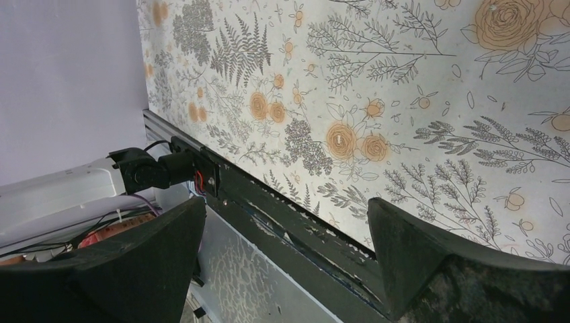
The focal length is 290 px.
The axial distance from the jaws to the floral cloth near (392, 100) is 13.2 cm.
To reach the floral cloth, the hand has to go right.
